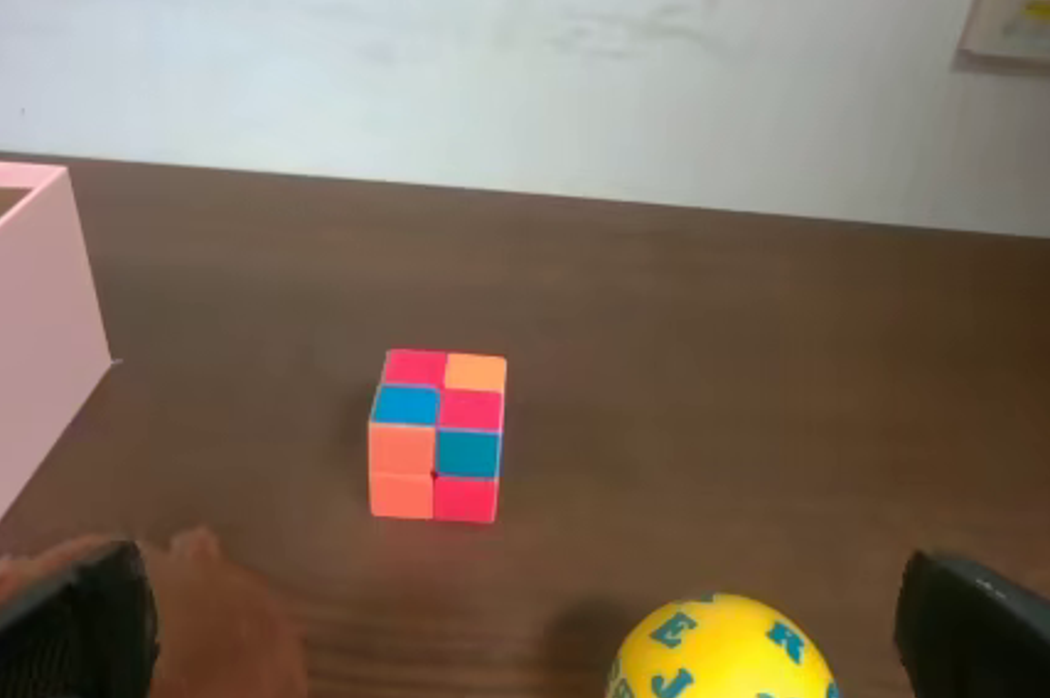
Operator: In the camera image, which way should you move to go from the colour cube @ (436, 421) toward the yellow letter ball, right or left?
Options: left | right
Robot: right
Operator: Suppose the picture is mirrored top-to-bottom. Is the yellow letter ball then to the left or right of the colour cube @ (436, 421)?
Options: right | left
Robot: right
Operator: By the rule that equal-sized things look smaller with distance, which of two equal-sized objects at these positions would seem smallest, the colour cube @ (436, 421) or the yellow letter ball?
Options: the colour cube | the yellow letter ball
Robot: the colour cube
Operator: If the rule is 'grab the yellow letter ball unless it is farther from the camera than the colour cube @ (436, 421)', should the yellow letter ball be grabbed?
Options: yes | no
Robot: yes
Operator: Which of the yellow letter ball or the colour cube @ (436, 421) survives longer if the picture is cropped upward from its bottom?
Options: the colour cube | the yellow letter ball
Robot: the colour cube
